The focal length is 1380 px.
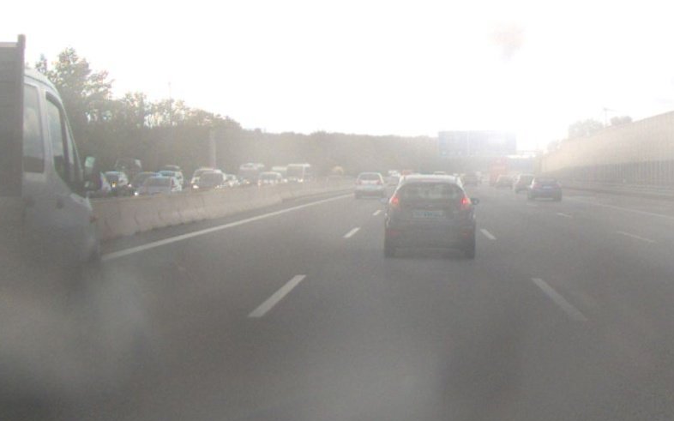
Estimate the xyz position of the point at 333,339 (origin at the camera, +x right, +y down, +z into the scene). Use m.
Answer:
(-0.02, 1.12, 12.69)

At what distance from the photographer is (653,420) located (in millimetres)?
8565

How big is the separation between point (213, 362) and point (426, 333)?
2591 millimetres

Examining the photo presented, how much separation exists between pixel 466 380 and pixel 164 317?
500 centimetres

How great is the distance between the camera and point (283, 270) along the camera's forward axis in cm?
2135

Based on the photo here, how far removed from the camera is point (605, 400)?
30.4ft

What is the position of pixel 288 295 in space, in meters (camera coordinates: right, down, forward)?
(-0.59, 0.99, 17.13)

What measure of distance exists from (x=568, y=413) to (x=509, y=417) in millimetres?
381

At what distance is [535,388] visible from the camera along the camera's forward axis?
383 inches

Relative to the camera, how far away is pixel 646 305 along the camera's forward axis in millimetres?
15960

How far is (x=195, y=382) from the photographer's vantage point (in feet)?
33.1

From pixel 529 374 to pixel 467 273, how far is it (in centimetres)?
1001

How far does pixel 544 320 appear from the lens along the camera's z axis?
14.3 metres

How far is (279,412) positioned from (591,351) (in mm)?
3851

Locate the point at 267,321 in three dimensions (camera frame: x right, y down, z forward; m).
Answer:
(-0.70, 1.08, 14.22)

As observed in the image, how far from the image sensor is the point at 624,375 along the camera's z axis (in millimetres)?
10553

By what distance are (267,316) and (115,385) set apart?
185 inches

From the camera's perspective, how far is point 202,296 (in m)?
17.1
